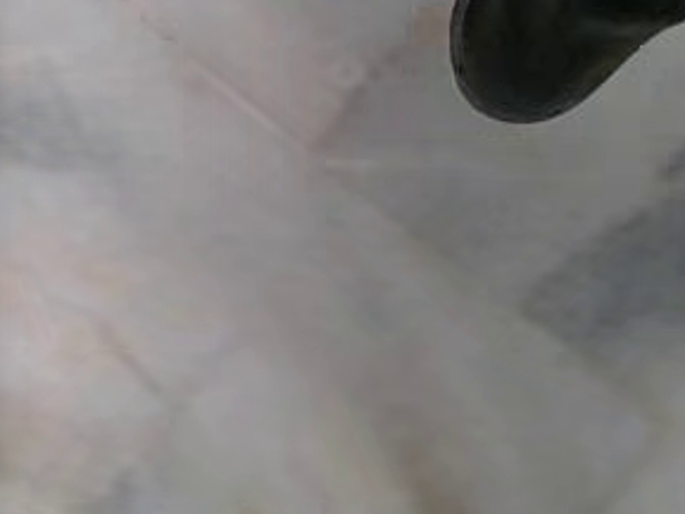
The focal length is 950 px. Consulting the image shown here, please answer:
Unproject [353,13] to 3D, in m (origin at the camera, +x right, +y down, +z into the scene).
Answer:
(0.007, -0.162, 0.630)

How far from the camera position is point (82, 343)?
652mm

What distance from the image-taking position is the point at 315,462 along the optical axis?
67.7cm

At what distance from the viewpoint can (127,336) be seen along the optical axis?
2.159 feet

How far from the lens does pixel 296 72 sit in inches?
24.82

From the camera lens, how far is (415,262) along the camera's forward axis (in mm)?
676

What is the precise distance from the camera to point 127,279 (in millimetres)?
640

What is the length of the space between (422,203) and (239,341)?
15.7 centimetres

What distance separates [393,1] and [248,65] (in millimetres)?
105

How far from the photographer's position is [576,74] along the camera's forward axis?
95 millimetres

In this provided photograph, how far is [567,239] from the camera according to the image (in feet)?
2.26

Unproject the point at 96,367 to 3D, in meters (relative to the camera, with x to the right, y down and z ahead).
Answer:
(-0.172, 0.078, 0.655)

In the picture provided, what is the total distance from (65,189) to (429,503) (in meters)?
0.33

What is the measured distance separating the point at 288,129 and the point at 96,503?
293 millimetres

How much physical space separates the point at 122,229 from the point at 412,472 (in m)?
0.26

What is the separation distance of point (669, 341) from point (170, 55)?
394 millimetres

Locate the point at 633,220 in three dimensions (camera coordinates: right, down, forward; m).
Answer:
(0.196, -0.027, 0.688)

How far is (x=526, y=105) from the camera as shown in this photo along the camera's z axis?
0.11m
